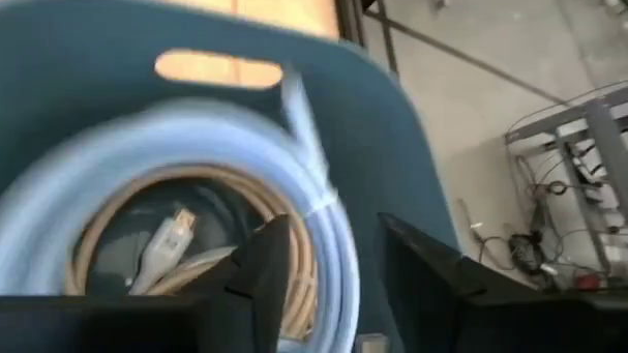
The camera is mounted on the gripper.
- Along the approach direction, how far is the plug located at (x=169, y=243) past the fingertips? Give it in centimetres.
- Approximately 5.5 centimetres
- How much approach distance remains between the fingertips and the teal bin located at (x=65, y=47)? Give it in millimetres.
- Approximately 26 millimetres
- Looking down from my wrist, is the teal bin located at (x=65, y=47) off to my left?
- Yes
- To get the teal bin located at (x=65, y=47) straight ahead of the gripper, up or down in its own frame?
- Up
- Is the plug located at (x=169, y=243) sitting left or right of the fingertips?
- Left
